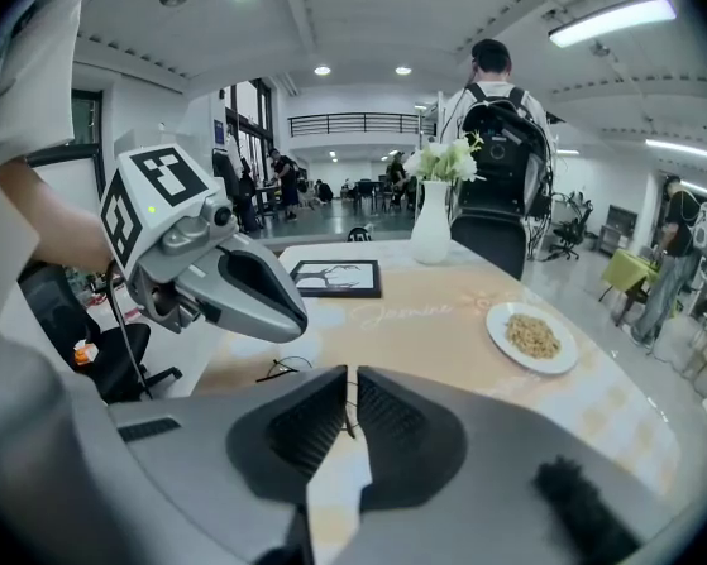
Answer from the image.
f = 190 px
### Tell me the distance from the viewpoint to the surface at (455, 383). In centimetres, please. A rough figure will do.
19 centimetres, roughly.

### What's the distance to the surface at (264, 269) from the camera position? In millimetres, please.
Depth: 167 millimetres.

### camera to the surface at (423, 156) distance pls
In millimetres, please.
Somewhere near 377 millimetres.

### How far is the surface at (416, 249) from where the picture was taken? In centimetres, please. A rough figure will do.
Roughly 47 centimetres from the viewpoint.

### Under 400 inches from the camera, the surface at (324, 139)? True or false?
true

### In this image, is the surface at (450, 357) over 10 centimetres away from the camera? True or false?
true

